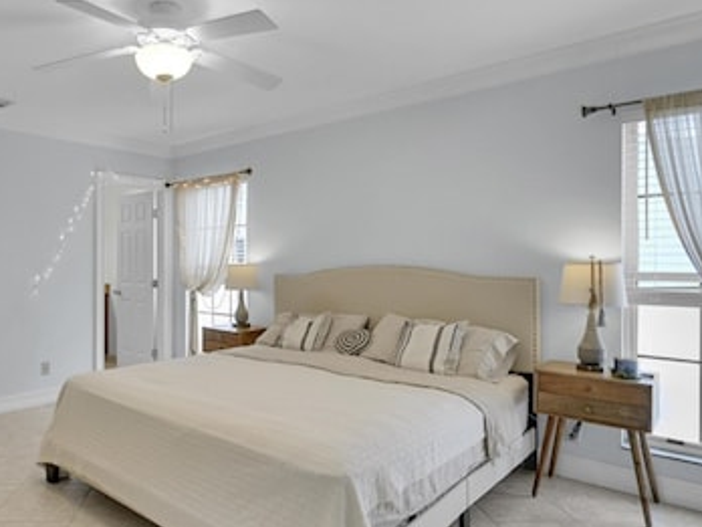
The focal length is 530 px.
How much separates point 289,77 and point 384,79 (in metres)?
0.66

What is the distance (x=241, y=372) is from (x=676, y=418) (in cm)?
239

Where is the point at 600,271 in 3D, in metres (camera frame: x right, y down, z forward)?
(1.25, 0.04, 3.14)

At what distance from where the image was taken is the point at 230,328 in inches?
188

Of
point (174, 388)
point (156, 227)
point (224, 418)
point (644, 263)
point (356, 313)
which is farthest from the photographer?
point (156, 227)

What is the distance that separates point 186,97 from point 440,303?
239 cm

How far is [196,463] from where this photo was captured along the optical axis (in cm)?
208

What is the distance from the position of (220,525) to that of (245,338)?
2584 mm

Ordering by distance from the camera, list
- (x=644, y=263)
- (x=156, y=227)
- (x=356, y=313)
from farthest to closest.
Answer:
(x=156, y=227), (x=356, y=313), (x=644, y=263)

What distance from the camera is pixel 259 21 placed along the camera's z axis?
6.88 feet

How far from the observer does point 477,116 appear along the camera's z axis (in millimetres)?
3785

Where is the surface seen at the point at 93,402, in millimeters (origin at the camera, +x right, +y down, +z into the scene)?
(-1342, 730, 2518)

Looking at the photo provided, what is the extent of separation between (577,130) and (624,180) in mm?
389

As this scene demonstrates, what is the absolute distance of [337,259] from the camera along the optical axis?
171 inches

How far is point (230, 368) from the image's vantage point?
3.19 metres

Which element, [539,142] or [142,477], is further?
[539,142]

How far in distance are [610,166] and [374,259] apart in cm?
158

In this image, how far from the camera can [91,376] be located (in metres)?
2.69

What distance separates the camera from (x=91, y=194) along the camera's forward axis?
4.61 meters

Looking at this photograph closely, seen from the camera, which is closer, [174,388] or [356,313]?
[174,388]

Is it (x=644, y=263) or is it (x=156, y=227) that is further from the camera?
(x=156, y=227)

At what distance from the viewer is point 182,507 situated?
82.1 inches

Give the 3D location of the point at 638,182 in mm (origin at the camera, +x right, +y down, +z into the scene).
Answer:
(1533, -450, 3387)
